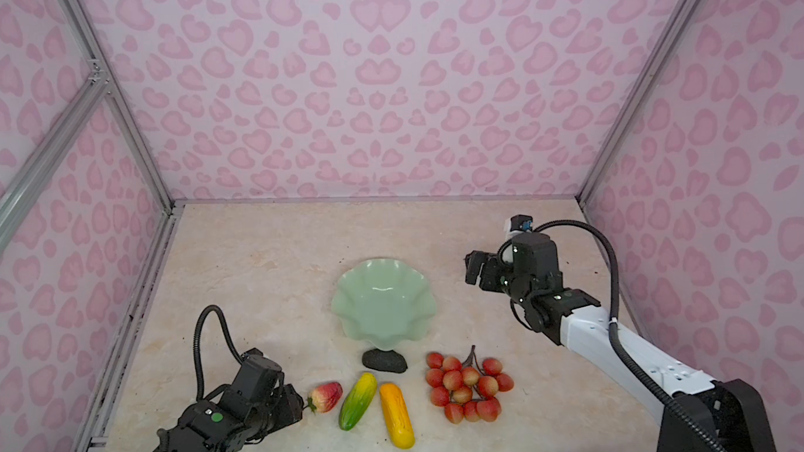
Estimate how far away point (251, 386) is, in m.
0.653
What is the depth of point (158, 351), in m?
0.950
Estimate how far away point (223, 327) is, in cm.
76.3
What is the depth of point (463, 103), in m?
1.044
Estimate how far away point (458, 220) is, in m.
1.191
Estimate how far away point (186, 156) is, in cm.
115.3
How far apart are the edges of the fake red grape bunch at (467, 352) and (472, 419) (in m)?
0.146
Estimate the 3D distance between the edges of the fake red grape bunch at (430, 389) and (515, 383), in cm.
17.0
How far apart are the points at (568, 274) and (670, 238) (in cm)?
22.2
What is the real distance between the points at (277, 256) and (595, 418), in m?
0.778
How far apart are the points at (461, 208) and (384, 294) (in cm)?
36.9
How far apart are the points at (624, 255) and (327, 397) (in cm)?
83.4
